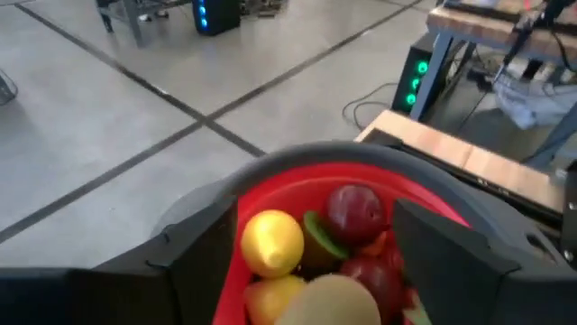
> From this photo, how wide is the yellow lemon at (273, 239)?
It's about 40 millimeters across.
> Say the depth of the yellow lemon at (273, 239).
It's roughly 183 millimeters from the lens.
